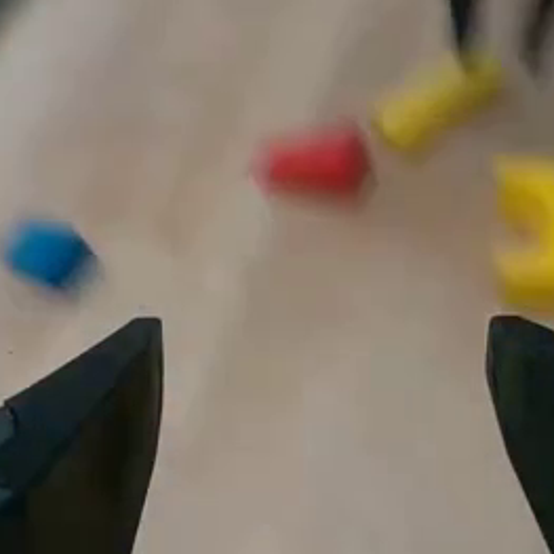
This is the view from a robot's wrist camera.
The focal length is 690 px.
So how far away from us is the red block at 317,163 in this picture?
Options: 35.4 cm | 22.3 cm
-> 35.4 cm
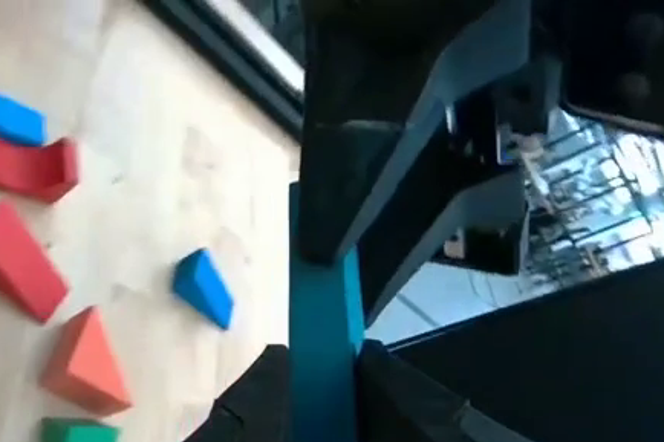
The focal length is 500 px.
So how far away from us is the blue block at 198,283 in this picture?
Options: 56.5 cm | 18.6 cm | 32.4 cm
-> 32.4 cm
